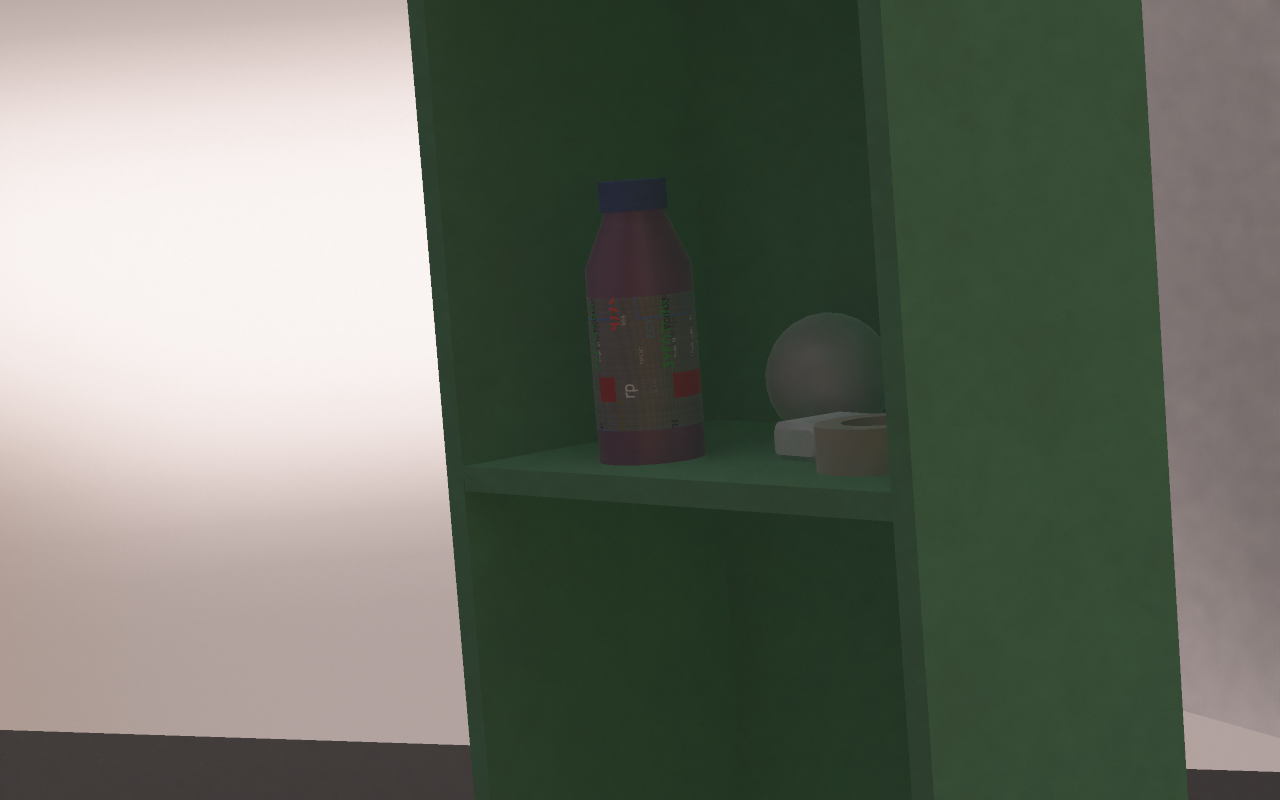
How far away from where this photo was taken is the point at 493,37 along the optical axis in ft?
4.220

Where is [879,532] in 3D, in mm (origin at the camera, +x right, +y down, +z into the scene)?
(111, 61, 1318)

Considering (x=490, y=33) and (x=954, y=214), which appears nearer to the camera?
(x=954, y=214)

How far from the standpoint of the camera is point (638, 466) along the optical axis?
1231mm

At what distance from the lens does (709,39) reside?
135.8cm

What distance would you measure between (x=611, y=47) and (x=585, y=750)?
0.330 metres

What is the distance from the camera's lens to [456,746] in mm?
6739

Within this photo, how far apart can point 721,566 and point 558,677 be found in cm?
11.6

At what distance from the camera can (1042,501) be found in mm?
1137

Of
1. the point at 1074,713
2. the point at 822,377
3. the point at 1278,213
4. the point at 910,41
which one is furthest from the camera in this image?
the point at 1278,213

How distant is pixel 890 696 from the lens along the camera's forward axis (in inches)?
52.22

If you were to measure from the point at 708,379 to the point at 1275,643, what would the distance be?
4.998m

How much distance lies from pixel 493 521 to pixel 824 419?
174 millimetres

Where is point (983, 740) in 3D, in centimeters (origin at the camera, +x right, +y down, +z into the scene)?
(13.5, 13.3, 111.6)

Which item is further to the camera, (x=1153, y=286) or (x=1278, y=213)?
(x=1278, y=213)

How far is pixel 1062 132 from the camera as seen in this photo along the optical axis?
44.92 inches

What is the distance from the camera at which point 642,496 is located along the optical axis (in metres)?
1.196
